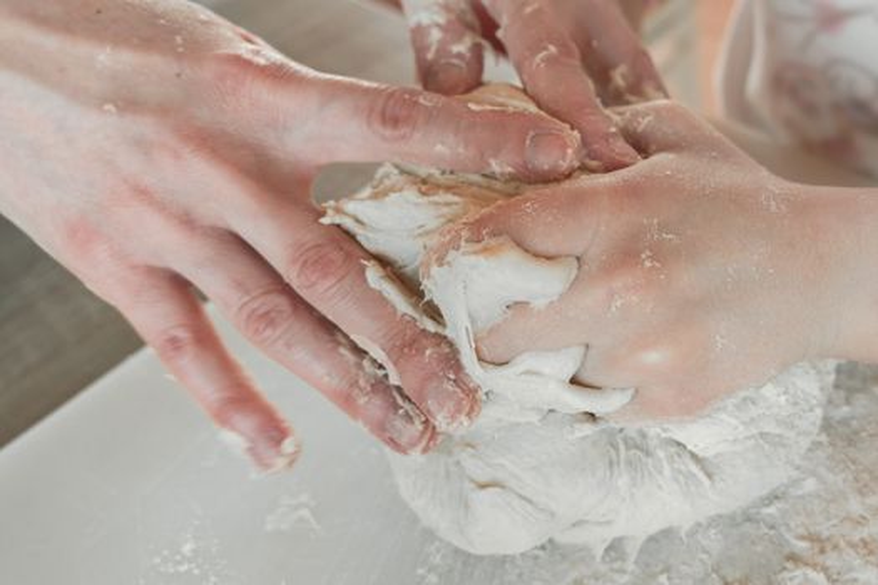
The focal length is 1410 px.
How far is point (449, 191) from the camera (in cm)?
45.8
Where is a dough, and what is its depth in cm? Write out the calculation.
Pixel: (541, 400)
Edges: (325, 219), (706, 515)
Apparent size = √((706 - 325)² + (515 - 219)²) = 482 px
True size ≈ 16.0 cm
Distance from the camera = focal length · true size / apparent size = 1410 · 16.0 / 482 = 46.8 cm
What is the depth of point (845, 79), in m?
0.546
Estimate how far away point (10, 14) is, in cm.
48.4
